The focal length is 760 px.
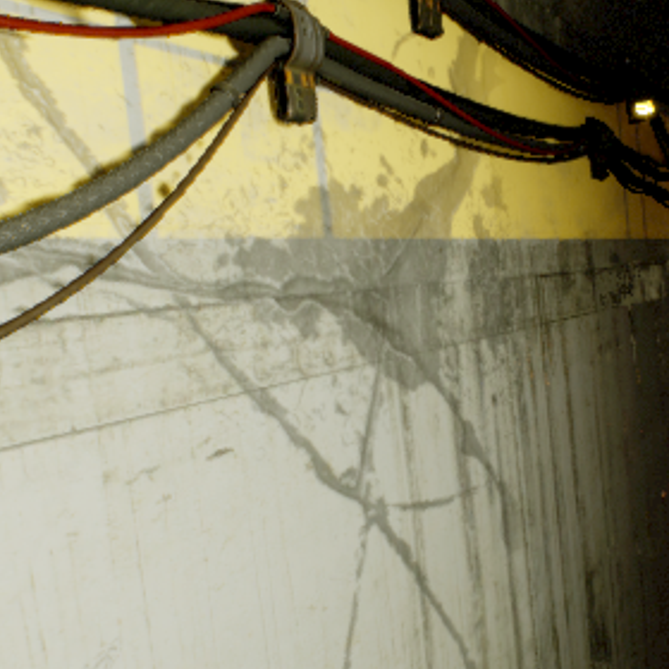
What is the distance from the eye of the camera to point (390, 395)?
9.97 feet

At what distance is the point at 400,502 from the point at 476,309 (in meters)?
1.06

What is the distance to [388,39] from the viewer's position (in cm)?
315

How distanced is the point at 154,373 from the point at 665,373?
5018mm

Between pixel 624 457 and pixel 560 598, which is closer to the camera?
pixel 560 598

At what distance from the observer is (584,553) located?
448 cm

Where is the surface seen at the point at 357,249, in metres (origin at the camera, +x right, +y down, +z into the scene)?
(0.10, -0.32, 2.93)

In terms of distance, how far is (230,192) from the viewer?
2.46 m

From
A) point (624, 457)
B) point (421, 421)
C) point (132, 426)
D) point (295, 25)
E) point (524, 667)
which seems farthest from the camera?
point (624, 457)

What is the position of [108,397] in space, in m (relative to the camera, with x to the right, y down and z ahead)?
(-0.56, 0.16, 2.10)

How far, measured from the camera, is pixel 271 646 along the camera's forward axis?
97.8 inches

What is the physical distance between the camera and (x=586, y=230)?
4.78m

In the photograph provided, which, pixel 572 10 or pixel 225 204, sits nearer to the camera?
pixel 225 204

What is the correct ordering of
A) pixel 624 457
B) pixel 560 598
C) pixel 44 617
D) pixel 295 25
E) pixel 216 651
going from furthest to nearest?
pixel 624 457 > pixel 560 598 > pixel 295 25 > pixel 216 651 > pixel 44 617

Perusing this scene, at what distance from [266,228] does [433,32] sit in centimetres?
141

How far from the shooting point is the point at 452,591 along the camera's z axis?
10.9 ft

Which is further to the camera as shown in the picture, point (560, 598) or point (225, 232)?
point (560, 598)

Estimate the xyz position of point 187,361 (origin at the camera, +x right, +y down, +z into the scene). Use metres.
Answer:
(-0.40, 0.08, 2.30)

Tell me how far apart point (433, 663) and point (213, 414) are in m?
1.60

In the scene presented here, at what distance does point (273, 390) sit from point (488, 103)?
2.09m

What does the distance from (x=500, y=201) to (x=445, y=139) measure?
615 mm

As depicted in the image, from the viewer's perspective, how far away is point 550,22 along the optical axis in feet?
14.7

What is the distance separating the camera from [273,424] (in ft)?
8.35
